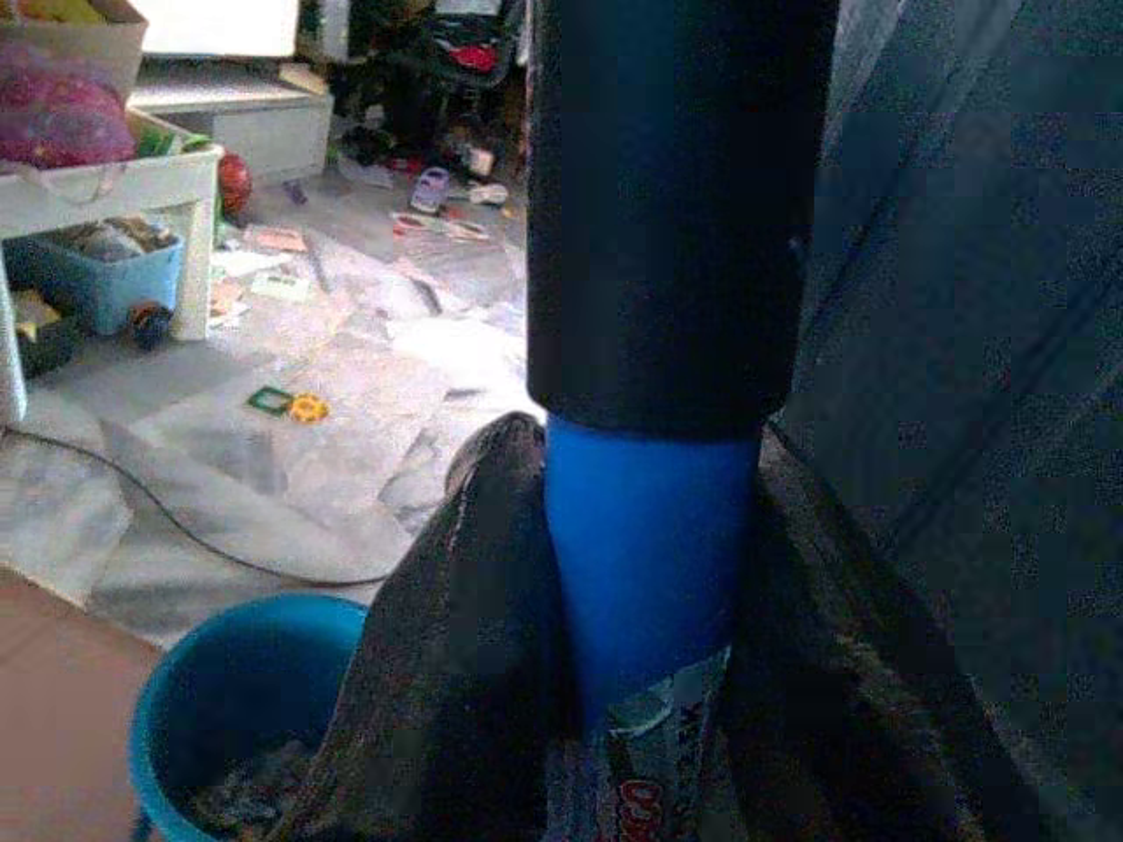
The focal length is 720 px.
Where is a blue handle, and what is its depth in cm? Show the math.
Location: (653, 563)
Edge pixels: (558, 571), (732, 592)
Size in pixels = √((732 − 558)² + (592 − 571)²) = 175 px
True size ≈ 1.7 cm
Distance = focal length × true size / size in pixels = 720 × 1.7 / 175 = 7.0 cm
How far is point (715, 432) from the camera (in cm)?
6.1
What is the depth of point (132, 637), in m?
0.912
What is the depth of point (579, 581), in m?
0.067
